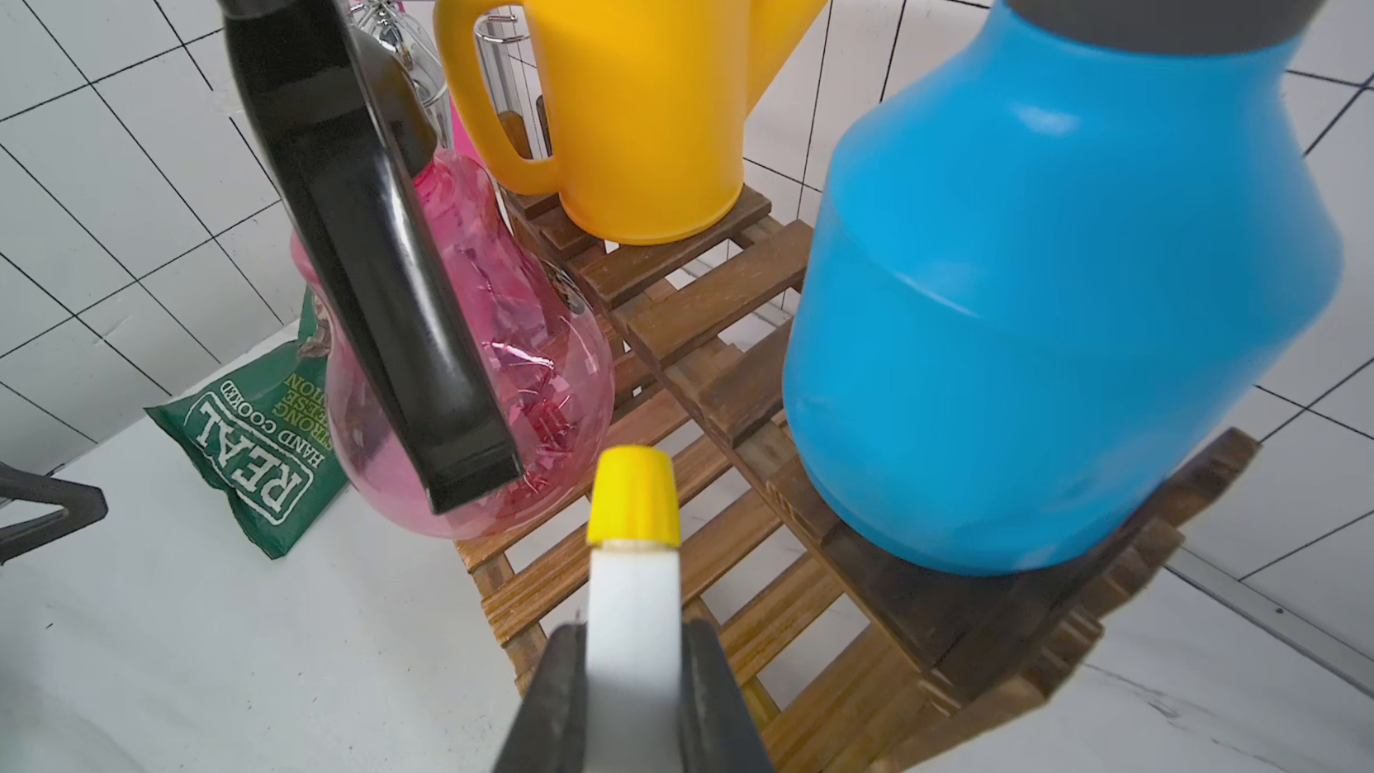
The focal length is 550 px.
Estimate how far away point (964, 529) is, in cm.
13.4
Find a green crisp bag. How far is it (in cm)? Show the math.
Pixel: (249, 429)
Endpoints: (240, 368), (334, 497)
Span in pixels = sqrt((334 - 240)**2 + (497 - 368)**2) = 160 px
True span ~ 14.4 cm
Distance = focal length * true span / span in pixels = 550 * 14.4 / 160 = 49.5 cm
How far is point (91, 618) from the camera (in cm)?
46.4
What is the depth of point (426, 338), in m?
0.152
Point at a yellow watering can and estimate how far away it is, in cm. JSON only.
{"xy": [667, 30], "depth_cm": 19.9}
